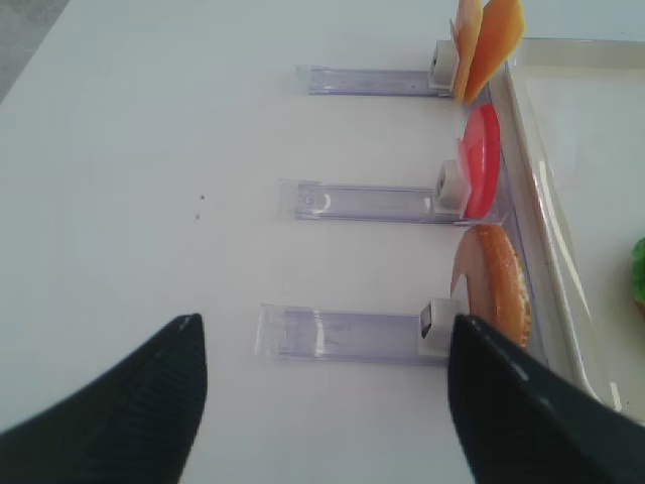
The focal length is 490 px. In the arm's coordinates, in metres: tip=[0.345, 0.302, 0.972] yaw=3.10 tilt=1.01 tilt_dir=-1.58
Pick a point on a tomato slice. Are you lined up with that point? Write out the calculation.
Tomato slice: at (480, 141)
Spot straight below the gripper: (339, 479)
Gap right in the image ≈ 0.101 m
Gap up in the image ≈ 0.191 m
Image right, in the arm's axes = (cos(yaw), sin(yaw)) = (cos(3.10), sin(3.10)) = (-0.999, 0.042)
Image up, in the arm's axes = (-sin(yaw), cos(yaw)) = (-0.042, -0.999)
Move = gap right · image right + gap up · image up = 0.101 · (-0.999, 0.042) + 0.191 · (-0.042, -0.999) = (-0.109, -0.187) m
Goal = tip + move = (0.345, 0.302) + (-0.109, -0.187) = (0.236, 0.115) m
Length of the move = √((-0.109)² + (-0.187)²) = 0.216 m
Lined up (within 0.02 m)? 0.216 ≥ 0.02, so no
